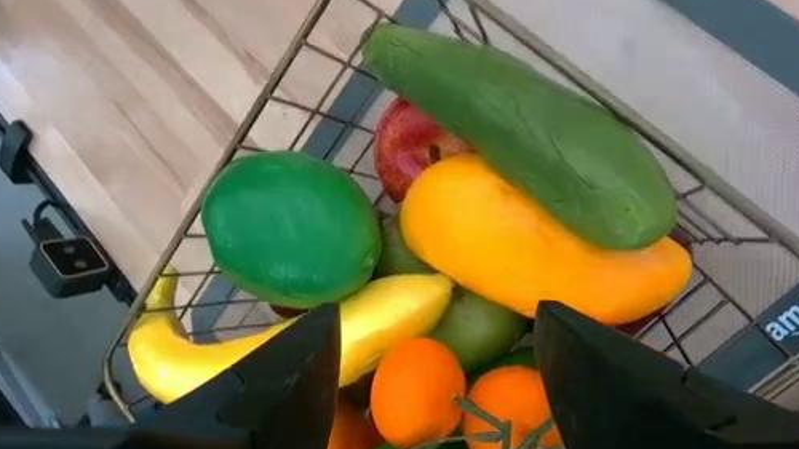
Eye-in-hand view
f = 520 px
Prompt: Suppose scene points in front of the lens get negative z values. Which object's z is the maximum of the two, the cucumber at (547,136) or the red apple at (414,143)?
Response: the cucumber

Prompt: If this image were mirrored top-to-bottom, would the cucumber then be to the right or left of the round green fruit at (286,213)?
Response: right

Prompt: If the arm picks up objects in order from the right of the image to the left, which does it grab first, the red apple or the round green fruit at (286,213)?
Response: the red apple

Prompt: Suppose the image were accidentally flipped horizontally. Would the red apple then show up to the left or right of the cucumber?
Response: right

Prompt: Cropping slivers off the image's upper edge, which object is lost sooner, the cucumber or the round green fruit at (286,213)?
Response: the cucumber

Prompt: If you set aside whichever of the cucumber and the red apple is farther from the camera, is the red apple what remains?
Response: no

